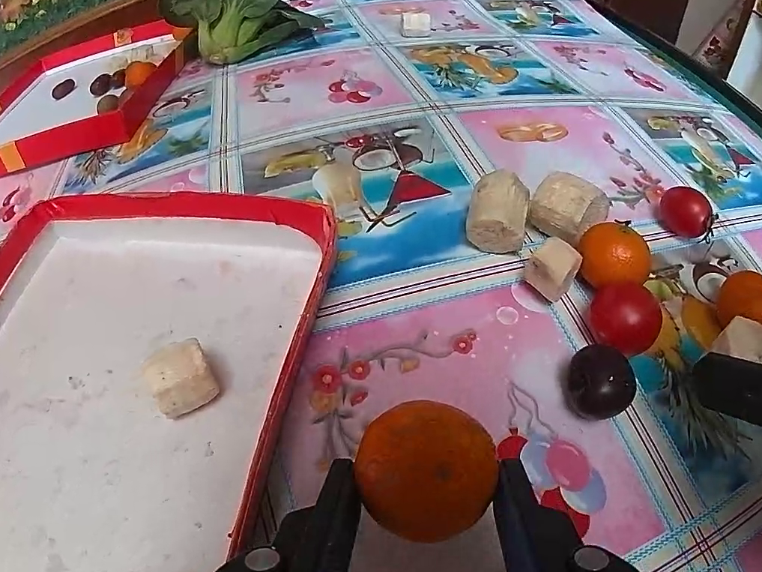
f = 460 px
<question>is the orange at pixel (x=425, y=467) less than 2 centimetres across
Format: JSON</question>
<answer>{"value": false}</answer>
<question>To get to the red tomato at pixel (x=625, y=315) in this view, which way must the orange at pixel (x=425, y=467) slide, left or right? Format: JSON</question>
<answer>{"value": "right"}</answer>
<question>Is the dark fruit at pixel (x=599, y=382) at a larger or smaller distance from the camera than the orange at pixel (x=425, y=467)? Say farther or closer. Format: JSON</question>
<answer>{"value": "farther"}</answer>
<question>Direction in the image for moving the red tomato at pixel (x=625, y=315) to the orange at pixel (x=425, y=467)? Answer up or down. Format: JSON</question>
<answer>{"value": "down"}</answer>
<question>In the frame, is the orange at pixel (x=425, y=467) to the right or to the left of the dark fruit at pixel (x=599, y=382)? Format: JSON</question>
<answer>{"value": "left"}</answer>
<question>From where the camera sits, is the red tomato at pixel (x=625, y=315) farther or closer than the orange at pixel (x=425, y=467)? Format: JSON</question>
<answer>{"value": "farther"}</answer>
